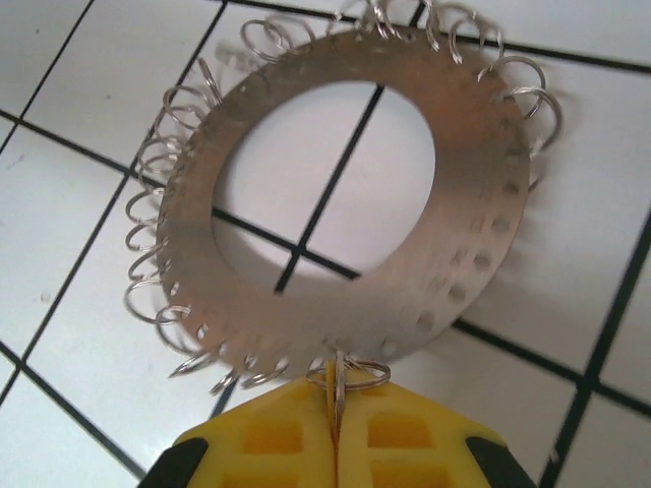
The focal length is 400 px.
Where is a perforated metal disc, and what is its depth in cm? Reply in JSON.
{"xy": [385, 314], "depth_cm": 12.6}
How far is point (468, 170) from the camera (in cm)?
13.2
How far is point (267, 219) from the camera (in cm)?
15.9
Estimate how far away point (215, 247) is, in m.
0.160
